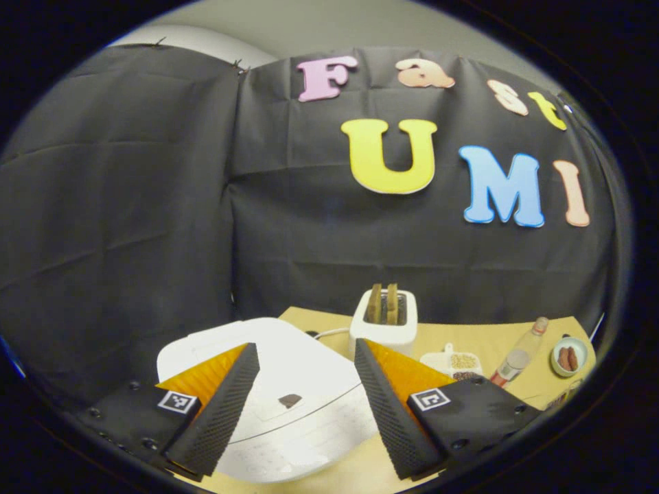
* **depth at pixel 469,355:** 42.5 cm
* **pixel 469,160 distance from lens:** 58.3 cm
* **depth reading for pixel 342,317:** 77.2 cm
